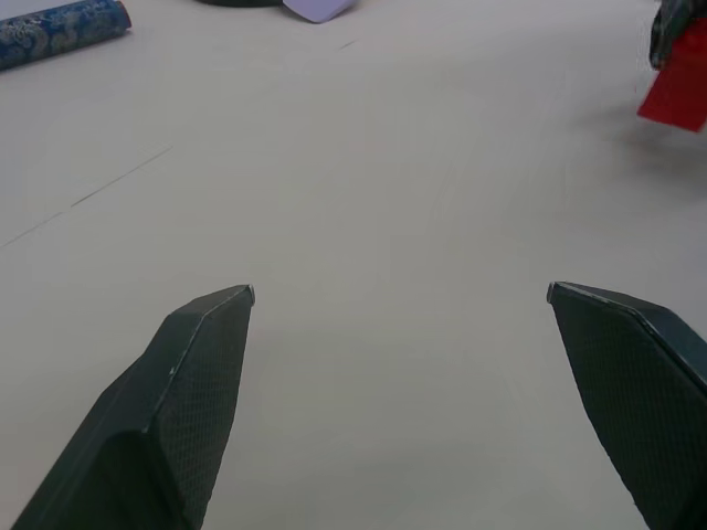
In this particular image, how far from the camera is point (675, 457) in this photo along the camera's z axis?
6.2 cm

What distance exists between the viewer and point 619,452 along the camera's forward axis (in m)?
0.074

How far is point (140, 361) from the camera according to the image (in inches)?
2.53

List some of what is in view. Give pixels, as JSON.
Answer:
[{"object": "red cube", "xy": [676, 83]}]

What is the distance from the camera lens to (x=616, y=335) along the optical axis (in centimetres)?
7.5

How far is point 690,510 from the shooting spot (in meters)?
0.062

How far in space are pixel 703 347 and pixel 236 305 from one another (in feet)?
0.262

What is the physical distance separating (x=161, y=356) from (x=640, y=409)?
75 mm

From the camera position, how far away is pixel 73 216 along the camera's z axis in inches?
9.61

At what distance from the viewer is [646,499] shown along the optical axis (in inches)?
2.65

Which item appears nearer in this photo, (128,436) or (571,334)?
(128,436)

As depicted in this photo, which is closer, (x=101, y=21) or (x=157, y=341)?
(x=157, y=341)

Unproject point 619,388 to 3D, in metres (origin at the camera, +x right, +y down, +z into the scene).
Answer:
(0.046, 0.021, 0.075)

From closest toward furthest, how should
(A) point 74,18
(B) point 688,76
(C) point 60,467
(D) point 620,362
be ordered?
(C) point 60,467 → (D) point 620,362 → (B) point 688,76 → (A) point 74,18

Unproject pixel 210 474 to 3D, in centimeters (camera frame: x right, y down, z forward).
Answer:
(-2.3, 3.4, 7.1)

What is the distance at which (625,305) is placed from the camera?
7.7 centimetres

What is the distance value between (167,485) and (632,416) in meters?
0.073
